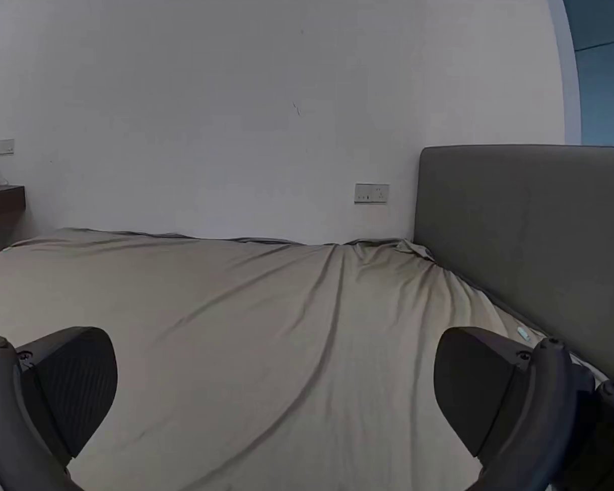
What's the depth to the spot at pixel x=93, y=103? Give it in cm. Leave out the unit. 106.2
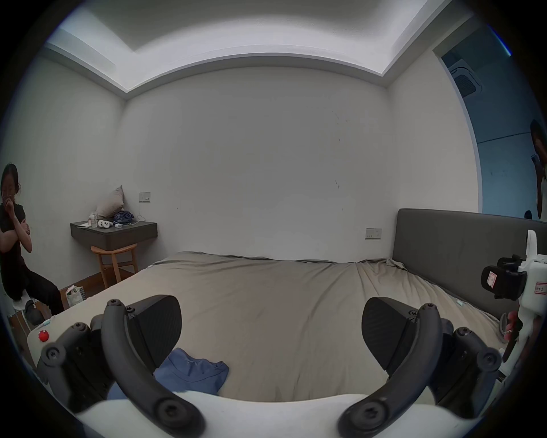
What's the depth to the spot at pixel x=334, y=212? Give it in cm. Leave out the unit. 126.5
